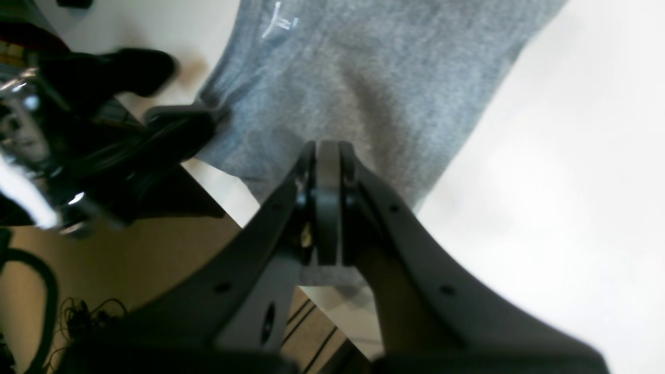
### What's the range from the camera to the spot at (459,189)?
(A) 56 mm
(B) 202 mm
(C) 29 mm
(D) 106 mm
(B) 202 mm

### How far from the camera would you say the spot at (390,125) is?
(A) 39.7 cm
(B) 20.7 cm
(B) 20.7 cm

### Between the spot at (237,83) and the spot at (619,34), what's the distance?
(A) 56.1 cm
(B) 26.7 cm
(B) 26.7 cm

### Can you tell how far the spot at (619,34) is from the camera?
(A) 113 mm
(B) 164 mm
(B) 164 mm

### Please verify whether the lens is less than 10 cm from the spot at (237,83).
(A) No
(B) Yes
(A) No

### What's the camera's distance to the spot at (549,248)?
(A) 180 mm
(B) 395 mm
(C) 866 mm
(A) 180 mm

